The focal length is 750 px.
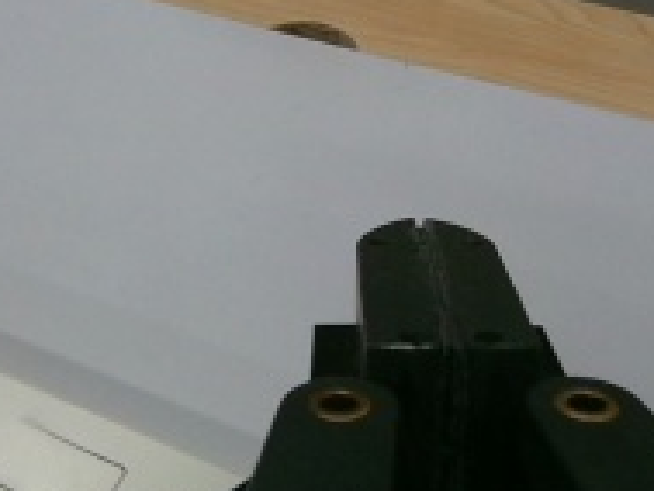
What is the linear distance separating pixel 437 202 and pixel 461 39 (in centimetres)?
11.9

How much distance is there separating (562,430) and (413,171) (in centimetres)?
18.6

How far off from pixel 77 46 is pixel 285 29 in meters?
0.090

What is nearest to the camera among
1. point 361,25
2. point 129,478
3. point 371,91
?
point 129,478

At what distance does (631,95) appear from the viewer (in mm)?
301

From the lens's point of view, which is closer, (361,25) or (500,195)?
(500,195)

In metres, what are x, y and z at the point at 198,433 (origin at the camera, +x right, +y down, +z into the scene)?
(-0.032, 0.048, 0.194)

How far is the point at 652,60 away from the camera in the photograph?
314 millimetres

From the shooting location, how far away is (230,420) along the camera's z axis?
19.6cm

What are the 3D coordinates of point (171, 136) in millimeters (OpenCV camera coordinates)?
(-54, -38, 264)

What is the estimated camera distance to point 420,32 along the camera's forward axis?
0.331 m

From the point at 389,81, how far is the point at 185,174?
84 mm

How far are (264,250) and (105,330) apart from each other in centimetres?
5.1

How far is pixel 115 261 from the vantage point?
0.753 feet

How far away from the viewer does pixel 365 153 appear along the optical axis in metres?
0.255

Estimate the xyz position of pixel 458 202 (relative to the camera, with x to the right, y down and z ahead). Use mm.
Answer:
(42, -14, 240)

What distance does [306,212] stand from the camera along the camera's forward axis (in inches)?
9.42

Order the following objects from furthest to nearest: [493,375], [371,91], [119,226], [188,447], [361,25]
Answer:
[361,25] > [371,91] > [119,226] > [188,447] > [493,375]

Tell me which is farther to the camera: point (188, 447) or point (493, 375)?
point (188, 447)

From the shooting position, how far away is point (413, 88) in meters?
0.275

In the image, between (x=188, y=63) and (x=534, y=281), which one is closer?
(x=534, y=281)

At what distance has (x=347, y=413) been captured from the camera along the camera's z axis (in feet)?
0.242

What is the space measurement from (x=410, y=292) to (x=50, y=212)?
18.3 centimetres
